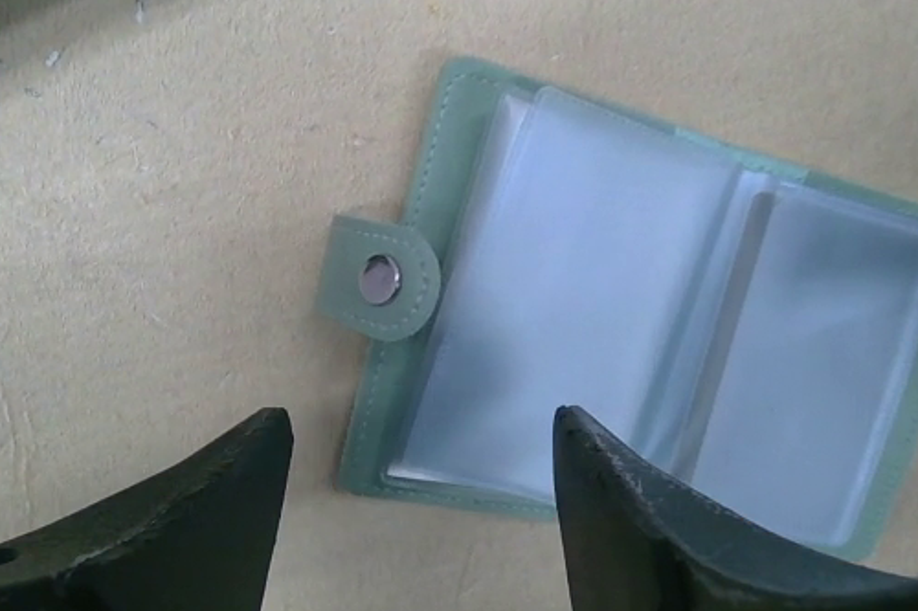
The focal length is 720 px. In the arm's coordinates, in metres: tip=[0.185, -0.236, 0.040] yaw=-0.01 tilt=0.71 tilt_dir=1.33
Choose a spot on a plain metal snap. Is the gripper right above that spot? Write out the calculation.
Plain metal snap: pixel (382, 274)
Going straight down, the gripper lands at: (407, 399)
Gap right in the image ≈ -0.007 m
Gap up in the image ≈ 0.032 m
Image right, in the arm's axes = (cos(yaw), sin(yaw)) = (cos(-0.01), sin(-0.01)) = (1.000, -0.010)
Image up, in the arm's axes = (-sin(yaw), cos(yaw)) = (0.010, 1.000)
Move = gap right · image right + gap up · image up = -0.007 · (1.000, -0.010) + 0.032 · (0.010, 1.000) = (-0.007, 0.032) m
New position = tip + move = (0.185, -0.236) + (-0.007, 0.032) = (0.178, -0.204) m
Length of the move = √((-0.007)² + 0.032²) = 0.033 m
Lined up (within 0.02 m)? 0.033 ≥ 0.02, so no
